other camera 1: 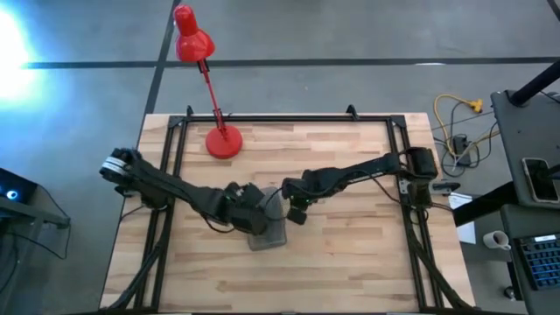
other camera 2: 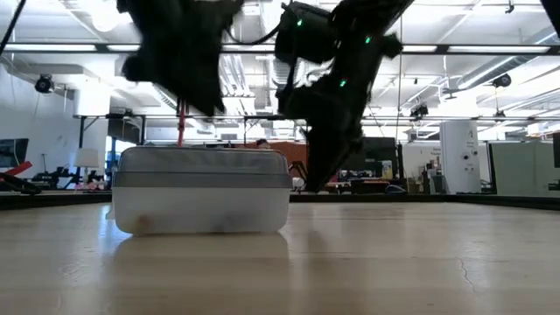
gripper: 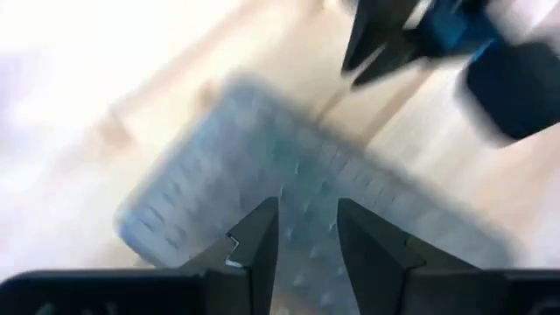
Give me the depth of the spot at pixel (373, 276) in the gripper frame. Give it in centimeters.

7.3

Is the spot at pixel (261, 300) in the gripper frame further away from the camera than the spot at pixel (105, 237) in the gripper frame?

no

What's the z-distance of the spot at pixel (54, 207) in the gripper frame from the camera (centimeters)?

19.7

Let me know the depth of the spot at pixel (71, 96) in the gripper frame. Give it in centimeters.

21.6

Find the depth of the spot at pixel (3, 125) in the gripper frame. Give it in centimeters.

20.8

